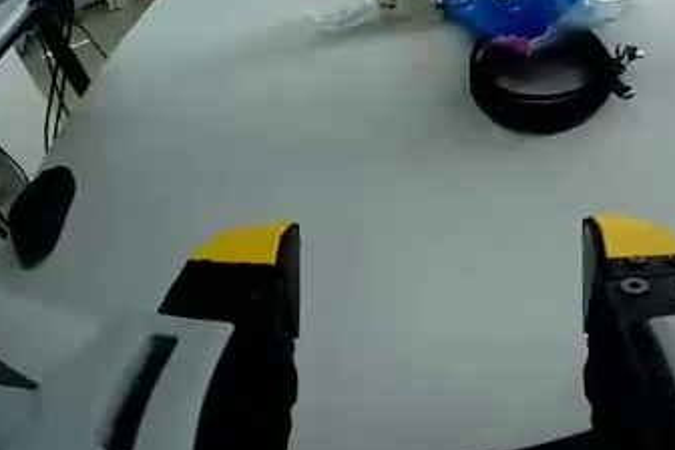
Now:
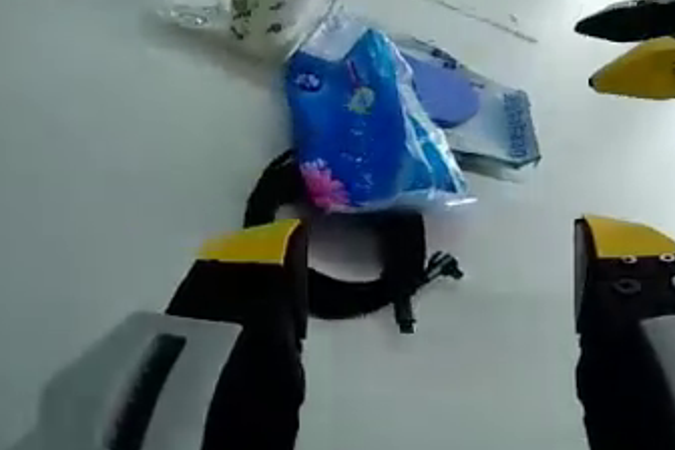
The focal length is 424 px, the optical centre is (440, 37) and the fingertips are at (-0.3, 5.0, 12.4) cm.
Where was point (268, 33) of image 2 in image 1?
out of view
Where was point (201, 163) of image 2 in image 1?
[420, 91]
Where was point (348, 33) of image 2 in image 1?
out of view
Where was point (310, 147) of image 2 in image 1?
[489, 35]
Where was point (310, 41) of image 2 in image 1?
out of view
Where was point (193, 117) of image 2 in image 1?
[393, 71]
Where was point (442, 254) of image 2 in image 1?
[623, 47]
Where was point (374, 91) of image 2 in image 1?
out of view
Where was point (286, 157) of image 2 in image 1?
[477, 51]
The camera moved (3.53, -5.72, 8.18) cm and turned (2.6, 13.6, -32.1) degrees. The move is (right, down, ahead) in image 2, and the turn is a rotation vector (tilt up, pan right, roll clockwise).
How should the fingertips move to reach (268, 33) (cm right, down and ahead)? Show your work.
Same point in image 1: out of view, so can't triangulate
Depth ~ 29.1 cm
Right of the camera ~ -12.5 cm
Down from the camera ~ -0.3 cm
From the fingertips = (right, down, depth) - fingertips = (-12.5, -0.3, 29.1) - (-0.3, 5.0, 12.4) = (-12.2, -5.3, 16.7) cm
Between the fingers? no
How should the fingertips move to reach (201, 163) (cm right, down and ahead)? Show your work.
Same point in image 1: (420, 91)
Lens distortion: too large to triangulate
Depth ~ 21.5 cm
Right of the camera ~ -14.2 cm
Down from the camera ~ 7.5 cm
From the fingertips = (right, down, depth) - fingertips = (-14.2, 7.5, 21.5) - (-0.3, 5.0, 12.4) = (-13.9, 2.5, 9.1) cm
Between the fingers? no
